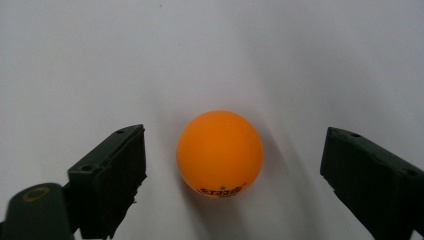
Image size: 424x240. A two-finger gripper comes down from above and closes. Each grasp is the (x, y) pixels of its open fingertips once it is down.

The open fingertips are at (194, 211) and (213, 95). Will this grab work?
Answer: Yes

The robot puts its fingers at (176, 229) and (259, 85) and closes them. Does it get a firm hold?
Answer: Yes

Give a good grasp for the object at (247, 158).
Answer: [[166, 182], [269, 126]]

